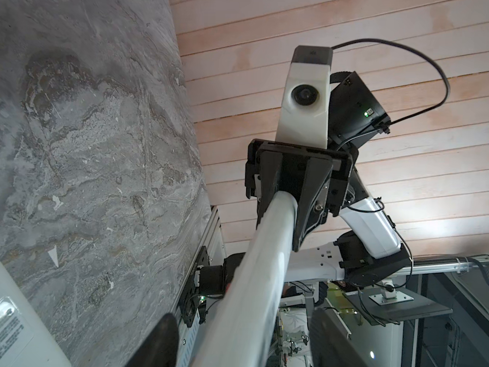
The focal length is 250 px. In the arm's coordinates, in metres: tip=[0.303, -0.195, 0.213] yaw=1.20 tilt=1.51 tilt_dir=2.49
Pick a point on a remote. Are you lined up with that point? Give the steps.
Remote: at (261, 260)
Going straight down, the gripper lands at: (241, 325)
Error right in the picture ≈ 0.000 m
Error up in the picture ≈ 0.025 m
Picture right, in the arm's axes = (cos(yaw), sin(yaw)) = (cos(1.20), sin(1.20)) = (0.362, 0.932)
Picture up, in the arm's axes = (-sin(yaw), cos(yaw)) = (-0.932, 0.362)
Move = error right * picture right + error up * picture up = 0.000 * (0.362, 0.932) + 0.025 * (-0.932, 0.362) = (-0.023, 0.009) m
Goal = tip + move = (0.303, -0.195) + (-0.023, 0.009) = (0.280, -0.186) m
Distance to move = sqrt((-0.023)^2 + 0.009^2) = 0.025 m
Lined up (within 0.02 m)? 0.025 >= 0.02, so no
